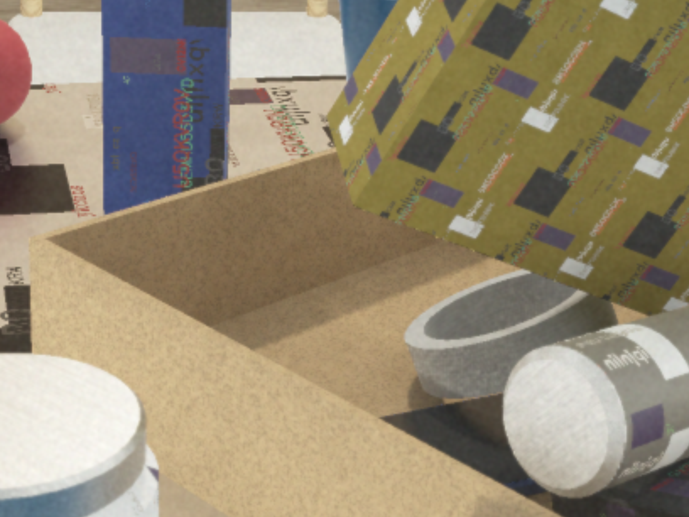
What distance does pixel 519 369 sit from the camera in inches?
23.67

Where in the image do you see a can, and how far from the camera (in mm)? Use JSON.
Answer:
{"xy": [656, 391], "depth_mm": 591}

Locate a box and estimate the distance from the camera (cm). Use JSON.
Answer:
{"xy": [166, 16], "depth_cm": 88.0}

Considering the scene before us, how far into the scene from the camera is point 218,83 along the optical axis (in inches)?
35.27

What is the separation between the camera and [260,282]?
856 millimetres

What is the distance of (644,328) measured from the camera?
2.022 ft

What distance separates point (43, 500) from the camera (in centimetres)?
46.2

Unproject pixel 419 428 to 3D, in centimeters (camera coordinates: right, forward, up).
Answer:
(3.2, 74.3, -7.3)

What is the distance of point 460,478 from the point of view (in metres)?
0.589

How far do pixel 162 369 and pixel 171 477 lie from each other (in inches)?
1.89

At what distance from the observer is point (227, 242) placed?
830mm

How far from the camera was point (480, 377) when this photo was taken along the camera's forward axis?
0.746m

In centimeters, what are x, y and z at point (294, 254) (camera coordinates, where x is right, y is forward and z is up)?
(-2.5, 86.6, 0.2)
